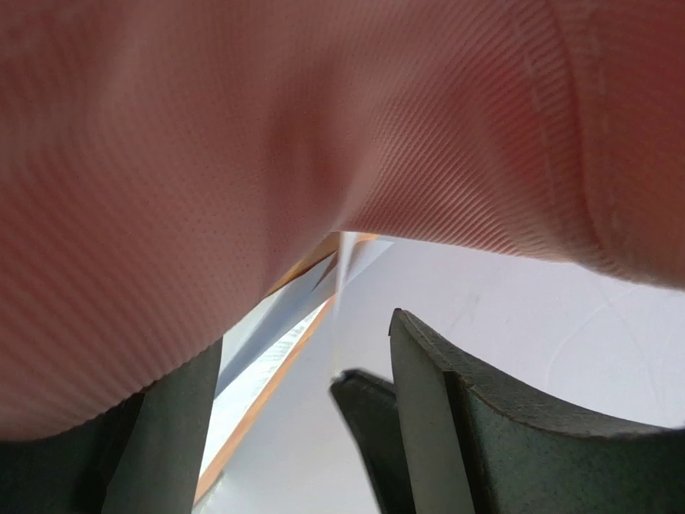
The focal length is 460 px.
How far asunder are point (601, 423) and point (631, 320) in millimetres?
517

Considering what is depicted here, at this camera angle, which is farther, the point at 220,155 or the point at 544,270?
the point at 544,270

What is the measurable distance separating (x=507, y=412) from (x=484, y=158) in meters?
0.051

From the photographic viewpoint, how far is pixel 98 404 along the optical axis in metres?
0.060

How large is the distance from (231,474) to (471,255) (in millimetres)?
469

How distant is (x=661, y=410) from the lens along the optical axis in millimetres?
506

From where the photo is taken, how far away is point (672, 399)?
50.2 centimetres

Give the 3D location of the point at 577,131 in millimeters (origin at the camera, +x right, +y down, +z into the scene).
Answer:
(42, -23, 87)

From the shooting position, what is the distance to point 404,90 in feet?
0.302

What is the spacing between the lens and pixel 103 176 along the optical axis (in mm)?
59

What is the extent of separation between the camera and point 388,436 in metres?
0.186

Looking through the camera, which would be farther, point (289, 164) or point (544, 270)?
point (544, 270)

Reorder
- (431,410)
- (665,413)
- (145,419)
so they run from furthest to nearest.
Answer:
(665,413) → (431,410) → (145,419)

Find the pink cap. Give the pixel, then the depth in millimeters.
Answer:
(220,160), 77 millimeters

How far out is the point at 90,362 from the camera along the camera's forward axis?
0.058 metres

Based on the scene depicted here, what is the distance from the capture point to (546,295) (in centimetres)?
52.4

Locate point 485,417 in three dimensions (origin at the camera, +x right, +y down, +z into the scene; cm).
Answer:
(2.1, 2.4, 7.2)
